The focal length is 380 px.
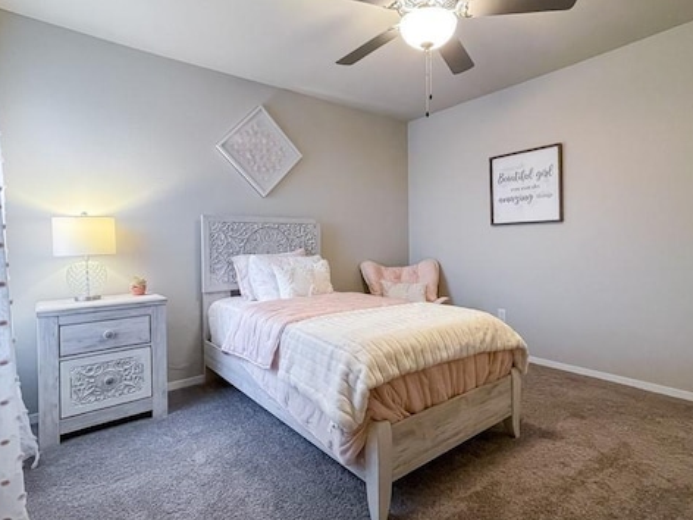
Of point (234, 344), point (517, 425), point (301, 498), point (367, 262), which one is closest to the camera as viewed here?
point (301, 498)

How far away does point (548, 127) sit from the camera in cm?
327

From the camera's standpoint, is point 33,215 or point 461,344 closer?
point 461,344

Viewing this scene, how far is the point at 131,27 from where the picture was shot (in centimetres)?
264

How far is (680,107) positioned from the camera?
100 inches

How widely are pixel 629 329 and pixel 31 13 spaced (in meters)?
4.68

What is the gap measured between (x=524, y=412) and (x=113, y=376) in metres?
2.65

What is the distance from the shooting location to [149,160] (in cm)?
299

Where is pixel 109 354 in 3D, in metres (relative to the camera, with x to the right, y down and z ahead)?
(-1.45, 0.59, 2.38)

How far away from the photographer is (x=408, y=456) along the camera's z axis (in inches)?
63.4

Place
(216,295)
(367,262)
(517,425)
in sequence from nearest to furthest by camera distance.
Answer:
(517,425) < (216,295) < (367,262)

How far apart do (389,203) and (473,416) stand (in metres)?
2.97

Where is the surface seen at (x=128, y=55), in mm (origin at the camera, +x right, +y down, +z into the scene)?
(-1598, -1504, 2910)

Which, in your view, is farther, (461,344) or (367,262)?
(367,262)

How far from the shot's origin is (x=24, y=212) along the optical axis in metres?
2.55

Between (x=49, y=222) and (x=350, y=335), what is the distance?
226 cm

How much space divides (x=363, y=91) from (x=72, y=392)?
129 inches

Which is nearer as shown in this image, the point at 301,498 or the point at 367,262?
the point at 301,498

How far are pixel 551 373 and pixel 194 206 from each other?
3327mm

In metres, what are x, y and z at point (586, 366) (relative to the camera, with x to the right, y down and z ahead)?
(2.03, 0.90, 3.06)

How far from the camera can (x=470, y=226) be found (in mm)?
3966

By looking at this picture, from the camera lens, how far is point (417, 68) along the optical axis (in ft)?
10.3

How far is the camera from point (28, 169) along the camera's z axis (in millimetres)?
2567
